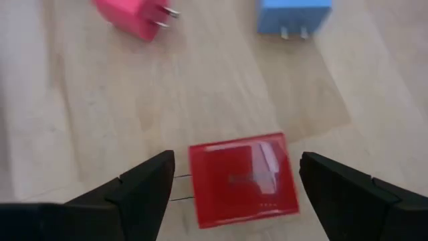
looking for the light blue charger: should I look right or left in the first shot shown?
right
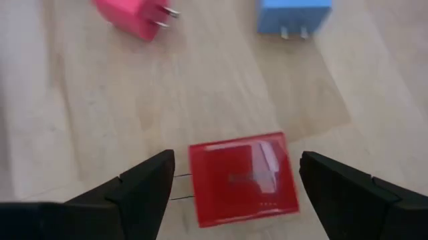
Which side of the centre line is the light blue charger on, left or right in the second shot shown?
right
